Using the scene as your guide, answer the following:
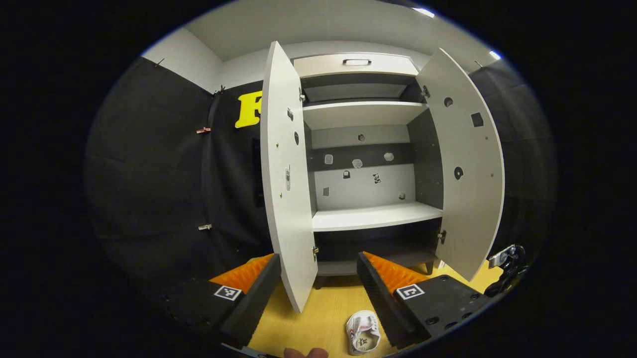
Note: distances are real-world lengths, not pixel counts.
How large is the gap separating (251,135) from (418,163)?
97.2cm

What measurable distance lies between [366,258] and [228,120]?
1204 mm

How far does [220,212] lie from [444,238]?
3.858 ft

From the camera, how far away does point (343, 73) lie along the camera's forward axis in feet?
1.528

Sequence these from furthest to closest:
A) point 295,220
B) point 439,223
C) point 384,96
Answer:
1. point 384,96
2. point 439,223
3. point 295,220

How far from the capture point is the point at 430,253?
0.433 m

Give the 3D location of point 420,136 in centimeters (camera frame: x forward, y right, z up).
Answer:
(55.6, 44.0, 21.2)

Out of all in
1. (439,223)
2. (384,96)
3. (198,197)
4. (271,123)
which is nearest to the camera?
(271,123)

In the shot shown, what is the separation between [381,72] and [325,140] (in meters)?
0.444

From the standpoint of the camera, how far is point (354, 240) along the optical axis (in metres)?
0.705

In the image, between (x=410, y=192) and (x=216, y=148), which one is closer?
(x=410, y=192)

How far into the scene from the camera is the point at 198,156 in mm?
817

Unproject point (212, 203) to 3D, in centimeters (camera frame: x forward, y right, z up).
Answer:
(85.2, -68.1, -17.2)

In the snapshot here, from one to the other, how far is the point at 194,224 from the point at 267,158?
858 mm

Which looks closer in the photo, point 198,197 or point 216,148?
point 198,197

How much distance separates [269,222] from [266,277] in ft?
0.469

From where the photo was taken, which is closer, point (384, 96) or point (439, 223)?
point (439, 223)

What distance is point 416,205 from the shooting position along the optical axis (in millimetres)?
584

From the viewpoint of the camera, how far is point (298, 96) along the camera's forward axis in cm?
46.0

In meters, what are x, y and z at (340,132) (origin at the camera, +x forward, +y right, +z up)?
(0.731, 0.109, 0.261)

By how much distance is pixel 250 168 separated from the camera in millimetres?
929

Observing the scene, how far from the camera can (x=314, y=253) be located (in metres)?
0.461

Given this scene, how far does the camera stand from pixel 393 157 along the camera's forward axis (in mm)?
706
